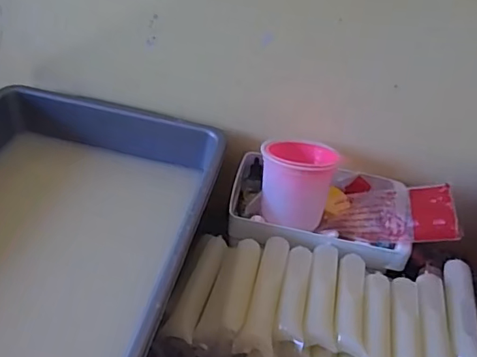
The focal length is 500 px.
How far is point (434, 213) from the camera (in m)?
0.511
